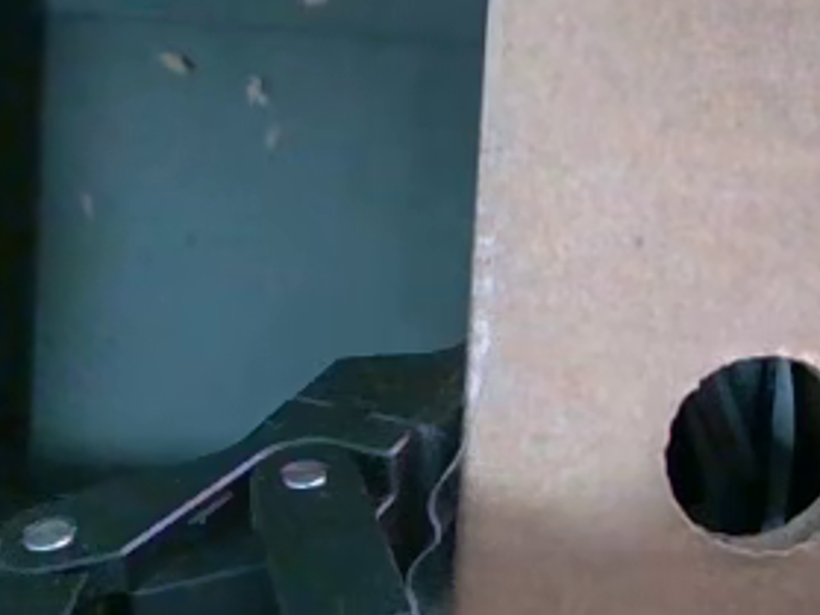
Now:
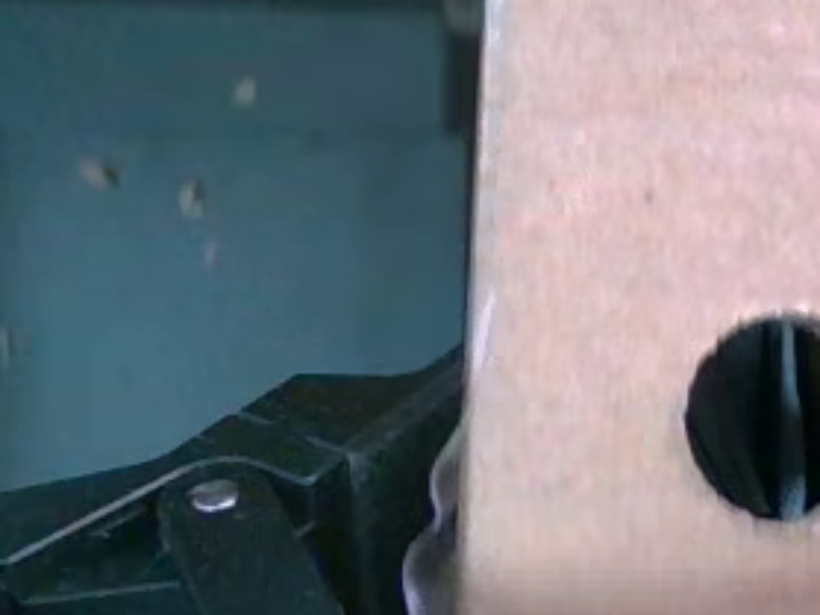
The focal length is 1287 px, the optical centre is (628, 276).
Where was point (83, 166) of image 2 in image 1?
[164, 53]
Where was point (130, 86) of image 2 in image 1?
out of view
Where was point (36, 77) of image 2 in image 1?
out of view
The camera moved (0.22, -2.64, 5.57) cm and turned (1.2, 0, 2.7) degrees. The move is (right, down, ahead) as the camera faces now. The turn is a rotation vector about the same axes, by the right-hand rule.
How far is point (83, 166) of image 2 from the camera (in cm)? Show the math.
In image 1: (164, 53)
Lens distortion: small
Corrected for the turn = (164, 53) rotated by (-1.2, 0, -2.7) degrees = (156, 103)
Disparity in x = 156 − 83 = 73 px
Pixels from centre = 156 − 628 = -472 px
Depth = (focal length × move right − pixels from centre × move ahead) ÷ disparity = (1287 × 0.22 − (-472) × 5.57) ÷ 73 = (283.14 − (-2629.04)) ÷ 73 = 2912.18 ÷ 73 = 39.9 cm
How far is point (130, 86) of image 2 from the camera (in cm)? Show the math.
In image 1: out of view, so can't triangulate
Depth ≈ 39.1 cm
